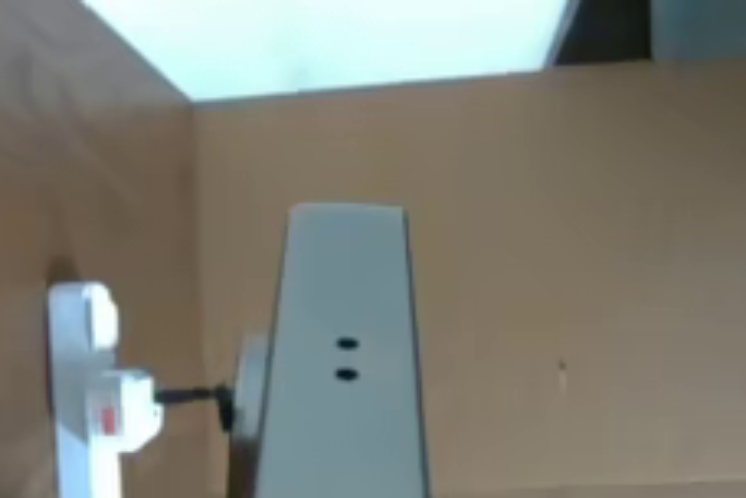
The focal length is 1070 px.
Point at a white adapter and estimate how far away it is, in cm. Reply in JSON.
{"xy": [106, 414], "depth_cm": 65.5}
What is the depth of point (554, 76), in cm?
103.0
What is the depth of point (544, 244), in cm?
103.3
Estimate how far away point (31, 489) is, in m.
0.634
